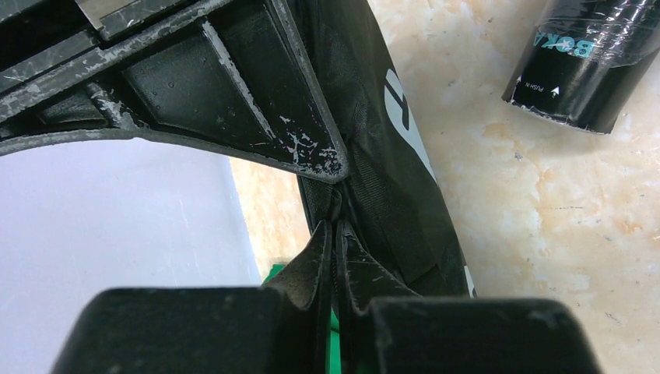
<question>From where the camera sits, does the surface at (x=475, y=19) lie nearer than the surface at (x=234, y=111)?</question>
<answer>Nope</answer>
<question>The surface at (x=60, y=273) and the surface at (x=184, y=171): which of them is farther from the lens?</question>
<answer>The surface at (x=184, y=171)</answer>
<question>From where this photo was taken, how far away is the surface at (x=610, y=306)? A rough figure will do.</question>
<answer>About 25 cm</answer>
